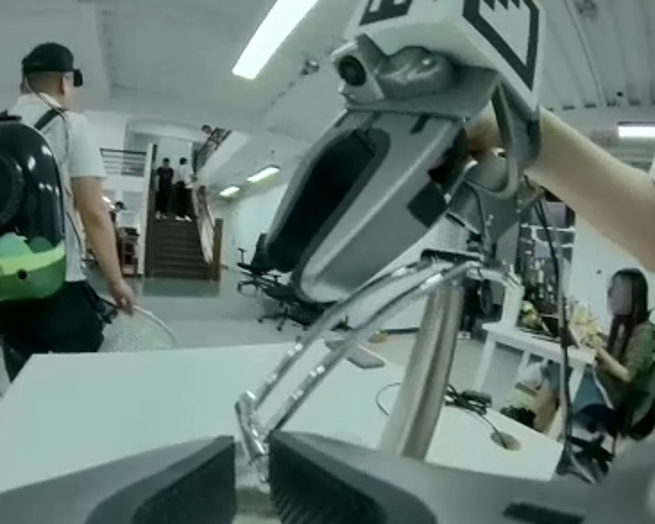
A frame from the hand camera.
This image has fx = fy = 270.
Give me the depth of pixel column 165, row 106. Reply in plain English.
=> Relative to the camera, pixel column 165, row 106 sits at a depth of 108.3 inches.
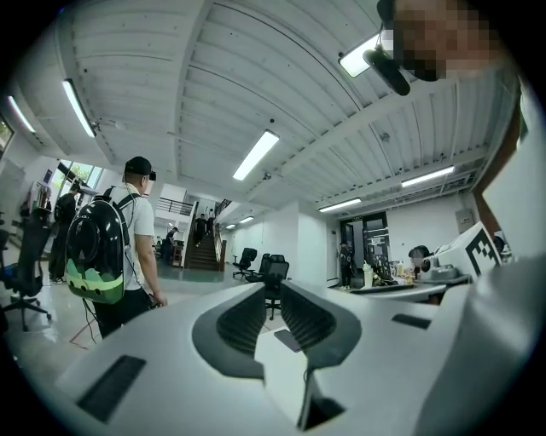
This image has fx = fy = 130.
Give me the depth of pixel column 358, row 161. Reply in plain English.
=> Relative to the camera, pixel column 358, row 161 sits at a depth of 84.8 inches.
